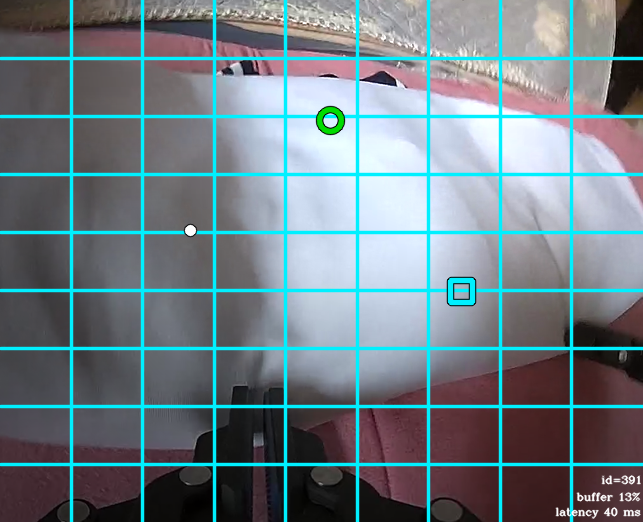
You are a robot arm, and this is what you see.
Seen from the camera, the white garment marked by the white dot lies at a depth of thirteen centimetres.
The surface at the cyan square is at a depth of fifteen centimetres.
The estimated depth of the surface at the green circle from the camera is twenty centimetres.
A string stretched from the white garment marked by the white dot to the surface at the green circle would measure eleven centimetres.
